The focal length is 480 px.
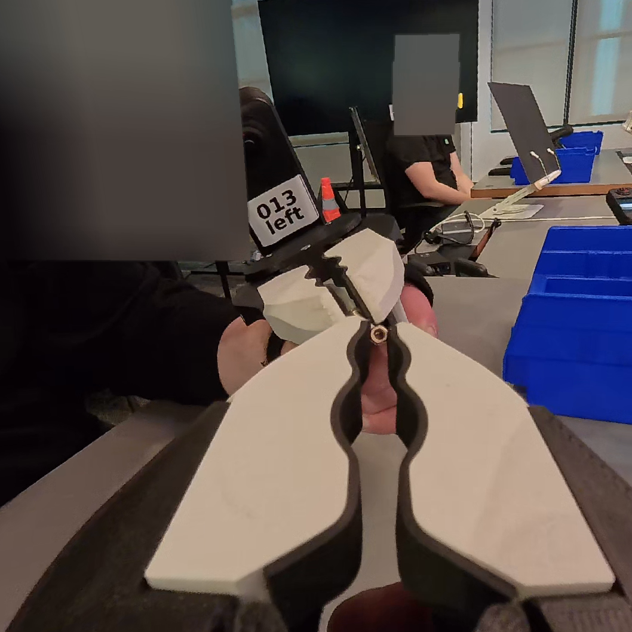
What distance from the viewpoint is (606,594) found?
0.056 metres

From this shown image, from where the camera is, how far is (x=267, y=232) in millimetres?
296

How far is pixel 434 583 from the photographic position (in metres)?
0.068

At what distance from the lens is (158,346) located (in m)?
0.417

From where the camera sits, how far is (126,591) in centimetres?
6.4

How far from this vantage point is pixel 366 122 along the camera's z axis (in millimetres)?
2184

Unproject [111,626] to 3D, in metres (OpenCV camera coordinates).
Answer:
(-0.024, 0.039, 0.060)

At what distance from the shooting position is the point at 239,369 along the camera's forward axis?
37.5 cm

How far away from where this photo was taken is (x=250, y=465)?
0.082 metres

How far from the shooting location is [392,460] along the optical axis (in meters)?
0.325
